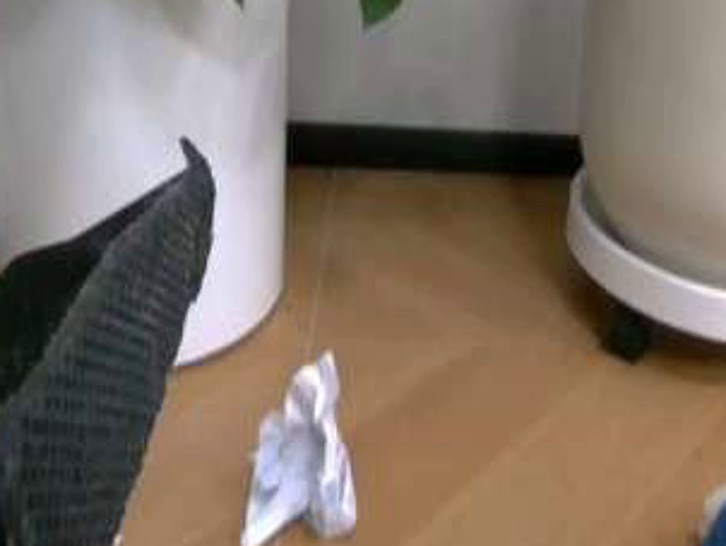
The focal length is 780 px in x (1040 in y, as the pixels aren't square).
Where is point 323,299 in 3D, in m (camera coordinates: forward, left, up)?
(1.072, 0.050, -0.025)

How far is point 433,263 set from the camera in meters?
1.144

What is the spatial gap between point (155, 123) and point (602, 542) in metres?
0.561

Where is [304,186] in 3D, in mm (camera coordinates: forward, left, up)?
(1335, 96, 112)

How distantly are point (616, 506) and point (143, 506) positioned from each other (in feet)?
1.541

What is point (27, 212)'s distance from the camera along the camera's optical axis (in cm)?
90.1

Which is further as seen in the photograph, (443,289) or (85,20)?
(443,289)

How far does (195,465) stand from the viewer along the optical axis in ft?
2.761

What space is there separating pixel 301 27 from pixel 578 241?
57.5 centimetres

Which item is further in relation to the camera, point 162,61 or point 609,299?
point 609,299

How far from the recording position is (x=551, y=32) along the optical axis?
51.19 inches

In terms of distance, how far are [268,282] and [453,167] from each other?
1.593 ft

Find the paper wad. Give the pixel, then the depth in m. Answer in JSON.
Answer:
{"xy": [299, 458], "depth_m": 0.765}

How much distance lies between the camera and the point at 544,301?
1.070 m

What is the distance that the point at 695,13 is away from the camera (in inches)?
31.17

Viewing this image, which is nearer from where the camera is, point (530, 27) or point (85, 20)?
point (85, 20)

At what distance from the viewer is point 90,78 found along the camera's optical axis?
32.36 inches

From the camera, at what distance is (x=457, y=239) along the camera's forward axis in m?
1.203
